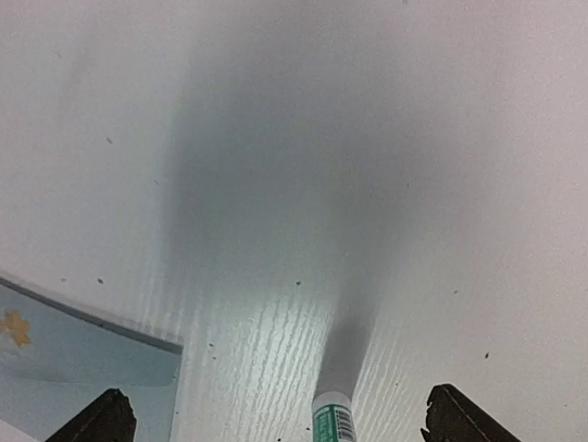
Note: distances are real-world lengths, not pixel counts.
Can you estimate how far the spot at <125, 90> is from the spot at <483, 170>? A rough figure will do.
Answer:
The distance is about 17 cm.
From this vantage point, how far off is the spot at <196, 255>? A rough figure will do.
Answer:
The spot at <196, 255> sits about 17 cm away.
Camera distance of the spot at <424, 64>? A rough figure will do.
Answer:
The depth is 15 cm.
